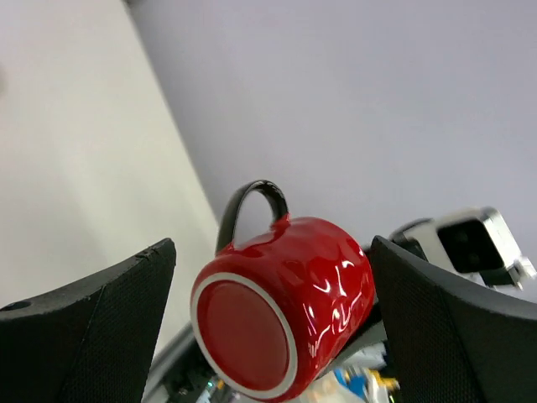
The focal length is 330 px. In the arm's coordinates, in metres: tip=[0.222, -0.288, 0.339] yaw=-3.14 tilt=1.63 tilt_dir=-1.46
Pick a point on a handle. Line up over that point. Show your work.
Handle: at (265, 188)
Going straight down, the gripper lands: left of the picture
Offset right in the picture ≈ 0.024 m
Offset up in the picture ≈ 0.074 m
Picture right, in the arm's axes = (cos(yaw), sin(yaw)) = (cos(-3.14), sin(-3.14)) = (-1.000, -0.002)
Picture up, in the arm's axes = (-sin(yaw), cos(yaw)) = (0.002, -1.000)
Move = offset right × picture right + offset up × picture up = 0.024 × (-1.000, -0.002) + 0.074 × (0.002, -1.000) = (-0.024, -0.074) m
Target = tip + move = (0.222, -0.288) + (-0.024, -0.074) = (0.198, -0.362) m
Distance to move = √((-0.024)² + (-0.074)²) = 0.078 m
Lined up to begin with (within 0.02 m)? 0.078 ≥ 0.02, so no
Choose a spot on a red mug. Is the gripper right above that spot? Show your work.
Red mug: at (280, 300)
Going straight down, the gripper lands: left of the picture
Offset right in the picture ≈ 0.022 m
Offset up in the picture ≈ -0.015 m
Picture right, in the arm's axes = (cos(yaw), sin(yaw)) = (cos(-3.14), sin(-3.14)) = (-1.000, -0.002)
Picture up, in the arm's axes = (-sin(yaw), cos(yaw)) = (0.002, -1.000)
Move = offset right × picture right + offset up × picture up = 0.022 × (-1.000, -0.002) + (-0.015) × (0.002, -1.000) = (-0.022, 0.015) m
Target = tip + move = (0.222, -0.288) + (-0.022, 0.015) = (0.200, -0.273) m
Distance to move = √((-0.022)² + 0.015²) = 0.027 m
Lined up (within 0.02 m)? 0.027 ≥ 0.02, so no
